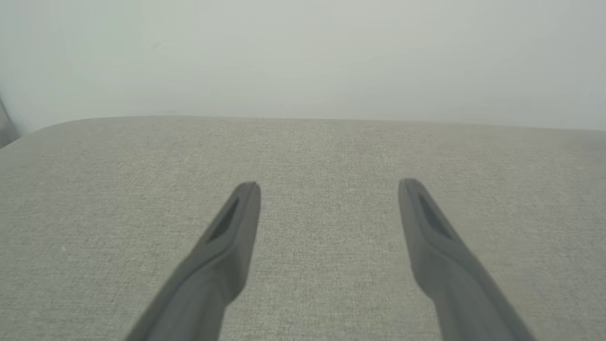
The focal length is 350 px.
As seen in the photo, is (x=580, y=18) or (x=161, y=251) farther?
(x=580, y=18)

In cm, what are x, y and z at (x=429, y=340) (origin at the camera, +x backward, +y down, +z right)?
(-20.6, 10.2, 7.6)

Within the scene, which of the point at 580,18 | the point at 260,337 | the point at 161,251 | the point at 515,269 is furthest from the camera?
the point at 580,18

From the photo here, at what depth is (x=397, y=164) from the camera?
1.194ft

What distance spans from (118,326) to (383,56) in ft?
1.85

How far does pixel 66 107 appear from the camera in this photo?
2.480 ft

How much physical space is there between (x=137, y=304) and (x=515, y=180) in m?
0.34

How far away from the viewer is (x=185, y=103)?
2.372ft

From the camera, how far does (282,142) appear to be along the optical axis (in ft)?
1.38

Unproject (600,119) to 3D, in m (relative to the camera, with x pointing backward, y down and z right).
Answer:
(-0.647, -0.104, 0.608)

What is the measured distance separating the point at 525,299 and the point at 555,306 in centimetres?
2.0

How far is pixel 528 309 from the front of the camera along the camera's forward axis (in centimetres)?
21.7

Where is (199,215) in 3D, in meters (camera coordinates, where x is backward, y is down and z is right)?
(-0.306, 0.036, -0.085)

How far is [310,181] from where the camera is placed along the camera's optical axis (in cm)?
34.3

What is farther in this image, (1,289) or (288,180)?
(288,180)

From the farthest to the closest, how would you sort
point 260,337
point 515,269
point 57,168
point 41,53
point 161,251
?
1. point 41,53
2. point 57,168
3. point 161,251
4. point 515,269
5. point 260,337

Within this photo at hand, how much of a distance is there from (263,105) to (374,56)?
0.23 m

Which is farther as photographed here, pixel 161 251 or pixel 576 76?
pixel 576 76

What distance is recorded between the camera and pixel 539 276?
236 millimetres

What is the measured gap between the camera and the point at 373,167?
36.0cm

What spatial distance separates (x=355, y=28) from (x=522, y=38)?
0.30 metres

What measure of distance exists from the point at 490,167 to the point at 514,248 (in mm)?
124

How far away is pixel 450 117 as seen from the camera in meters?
0.67
